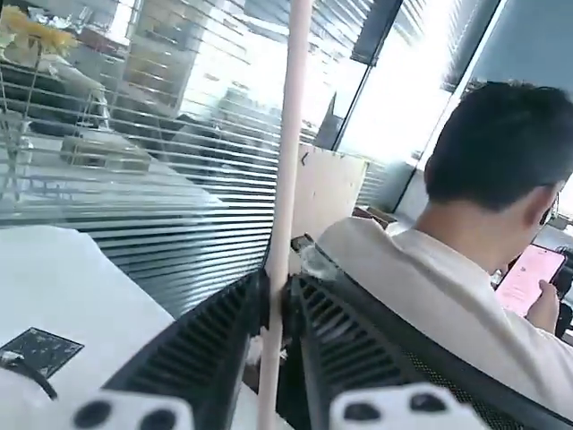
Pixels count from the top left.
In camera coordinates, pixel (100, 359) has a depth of 41 cm.
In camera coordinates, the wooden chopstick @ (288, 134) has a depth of 12 cm.
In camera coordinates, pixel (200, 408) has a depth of 8 cm.
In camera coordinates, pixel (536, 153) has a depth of 48 cm.
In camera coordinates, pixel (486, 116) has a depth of 51 cm.
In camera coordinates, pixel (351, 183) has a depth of 127 cm.
